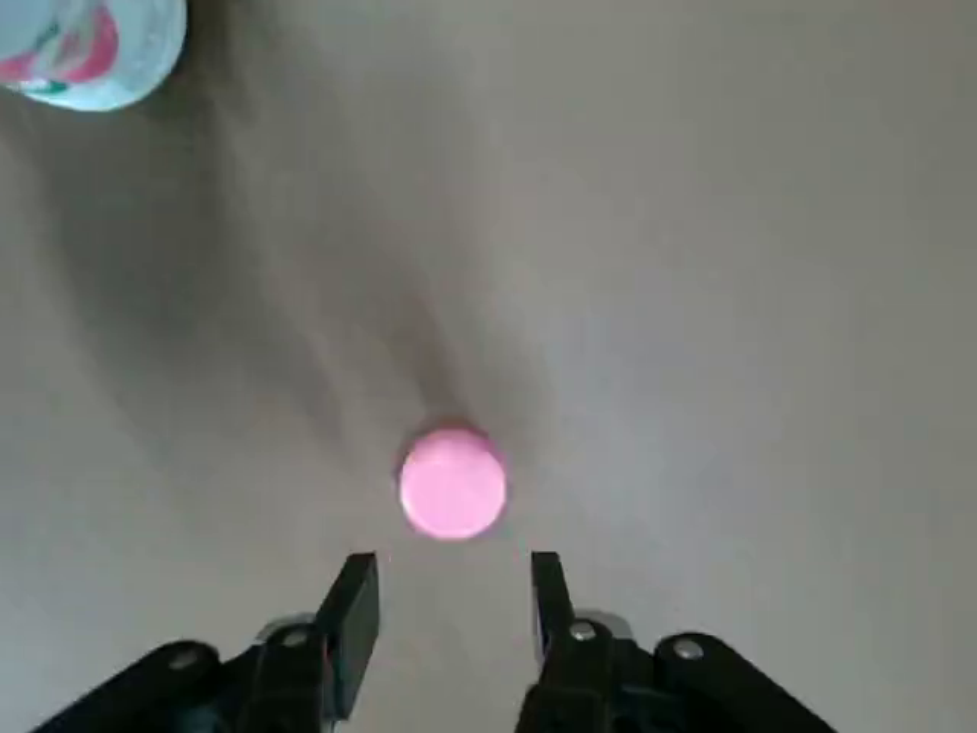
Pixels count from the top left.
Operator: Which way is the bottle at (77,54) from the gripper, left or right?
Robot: Left.
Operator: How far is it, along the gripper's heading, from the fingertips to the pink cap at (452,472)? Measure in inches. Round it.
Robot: 2 inches.
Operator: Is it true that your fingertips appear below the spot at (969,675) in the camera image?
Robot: No.
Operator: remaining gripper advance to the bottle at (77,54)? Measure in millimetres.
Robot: 20 millimetres.
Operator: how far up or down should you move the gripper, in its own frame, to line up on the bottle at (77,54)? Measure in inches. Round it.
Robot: Up 5 inches.
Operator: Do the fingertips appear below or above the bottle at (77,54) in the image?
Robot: Below.
